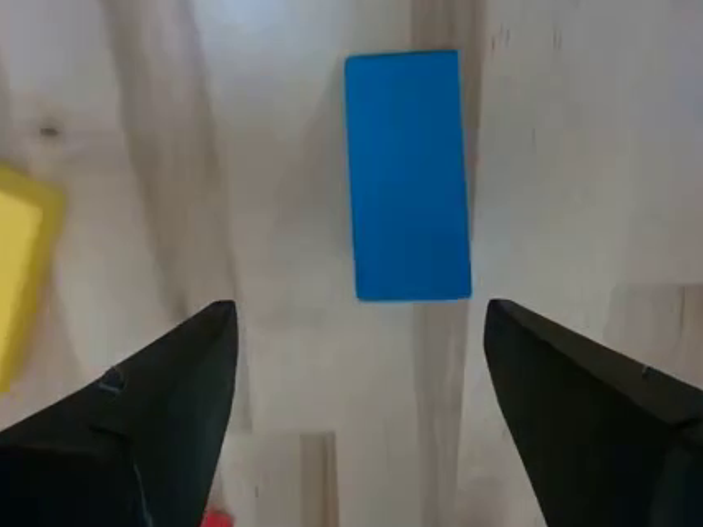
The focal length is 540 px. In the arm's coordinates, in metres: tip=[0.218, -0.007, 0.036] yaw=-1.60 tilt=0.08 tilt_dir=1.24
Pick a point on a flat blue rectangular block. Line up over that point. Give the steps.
Flat blue rectangular block: at (407, 175)
Going straight down, the gripper lands at: (375, 289)
Gap right in the image ≈ 0.007 m
Gap up in the image ≈ 0.026 m
Image right, in the arm's axes = (cos(yaw), sin(yaw)) = (cos(-1.60), sin(-1.60)) = (-0.029, -1.000)
Image up, in the arm's axes = (-sin(yaw), cos(yaw)) = (1.000, -0.029)
Move = gap right * image right + gap up * image up = 0.007 * (-0.029, -1.000) + 0.026 * (1.000, -0.029) = (0.026, -0.008) m
Goal = tip + move = (0.218, -0.007) + (0.026, -0.008) = (0.244, -0.015) m
Length of the move = sqrt(0.026^2 + (-0.008)^2) = 0.027 m
Lined up before the move (within 0.02 m)? 0.027 >= 0.02, so no
